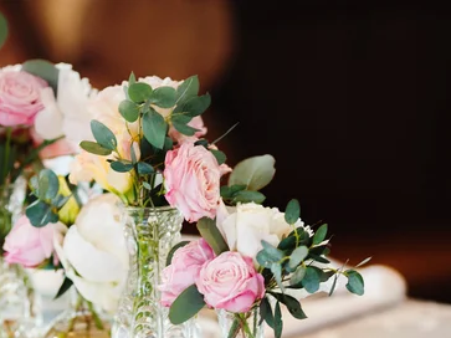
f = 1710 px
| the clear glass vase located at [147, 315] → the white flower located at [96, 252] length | 6 cm |
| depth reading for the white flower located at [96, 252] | 126 cm |
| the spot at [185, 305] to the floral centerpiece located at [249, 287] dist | 5 cm |
